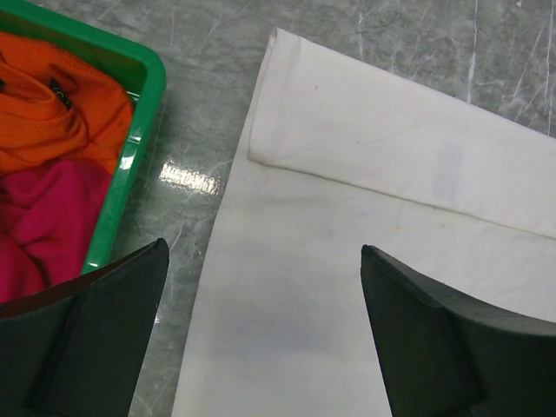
Q1. How far off is the spot at pixel <347, 101> from whoever took this picture, in mm? A rough figure will do. Digits only.
A1. 312

Q2. Is the spot at pixel <481, 235> further away from the camera than the spot at pixel <104, 14>?
A2. yes

Q3. How far off is the spot at pixel <327, 72> from whoever took this picture, in mm? A rough figure will do. Digits only.
A3. 308

Q4. what depth is the spot at pixel <353, 379> at
[mm] A rough figure will do. Digits only.
A4. 314

Q5. what depth is the spot at pixel <65, 82> at
[mm] A rough figure will do. Digits only.
A5. 241

Q6. Give the depth of the spot at pixel <314, 96> relative to the camera. [mm] A rough figure will do. Digits only.
A6. 304

Q7. Find the real distance, not the image one, between the spot at pixel <353, 379> and the spot at pixel <327, 72>. [mm] A rough figure will do. Digits only.
A7. 283

